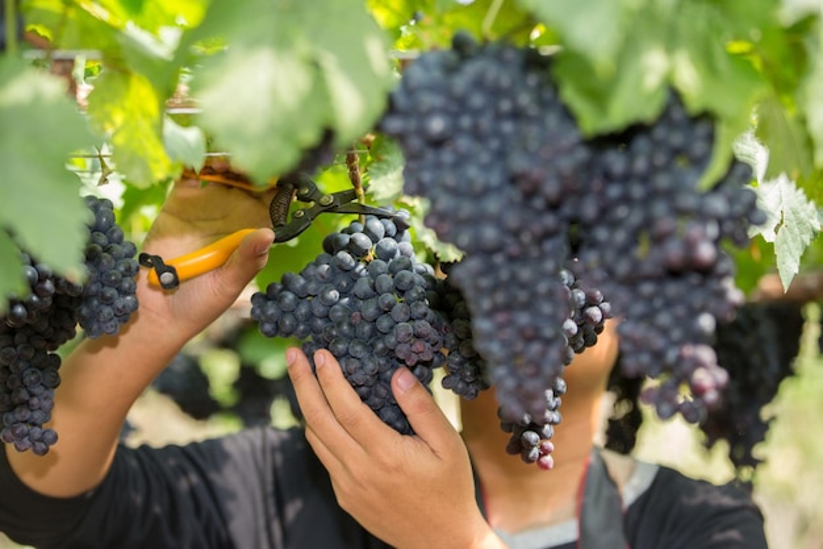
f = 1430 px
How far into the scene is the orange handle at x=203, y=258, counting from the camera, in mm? Around 1107 millimeters
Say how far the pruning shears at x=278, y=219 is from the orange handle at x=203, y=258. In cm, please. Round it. Around 8 centimeters
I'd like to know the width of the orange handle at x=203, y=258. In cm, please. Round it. Around 2 centimeters
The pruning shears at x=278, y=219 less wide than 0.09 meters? Yep
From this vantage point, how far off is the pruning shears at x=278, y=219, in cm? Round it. Around 107 centimeters
